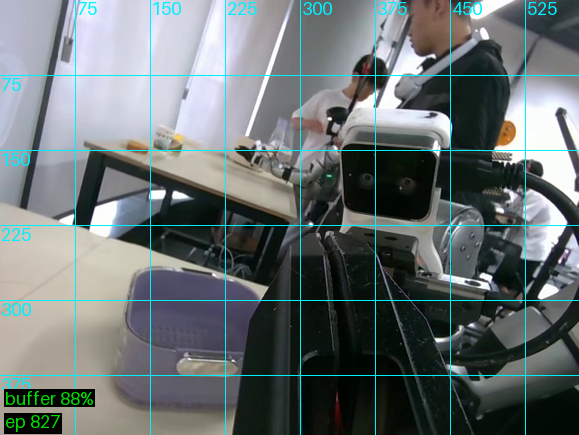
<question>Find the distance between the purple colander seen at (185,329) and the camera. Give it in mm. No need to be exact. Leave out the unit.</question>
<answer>424</answer>
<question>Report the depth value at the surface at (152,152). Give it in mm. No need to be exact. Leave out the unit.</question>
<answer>1344</answer>
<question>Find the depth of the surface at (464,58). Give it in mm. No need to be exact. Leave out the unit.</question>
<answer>928</answer>
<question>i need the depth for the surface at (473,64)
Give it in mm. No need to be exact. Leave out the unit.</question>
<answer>912</answer>
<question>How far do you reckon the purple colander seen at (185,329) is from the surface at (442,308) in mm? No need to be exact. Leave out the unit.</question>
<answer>337</answer>
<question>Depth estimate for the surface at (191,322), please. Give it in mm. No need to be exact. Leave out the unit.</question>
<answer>441</answer>
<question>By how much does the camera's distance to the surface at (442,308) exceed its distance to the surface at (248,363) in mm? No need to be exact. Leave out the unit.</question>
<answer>105</answer>
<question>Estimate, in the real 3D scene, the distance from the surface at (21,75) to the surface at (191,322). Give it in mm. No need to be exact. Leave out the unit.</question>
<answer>351</answer>
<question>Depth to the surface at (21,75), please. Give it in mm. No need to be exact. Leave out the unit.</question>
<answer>405</answer>
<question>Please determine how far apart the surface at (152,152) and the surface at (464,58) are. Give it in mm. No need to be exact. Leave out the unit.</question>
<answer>1081</answer>
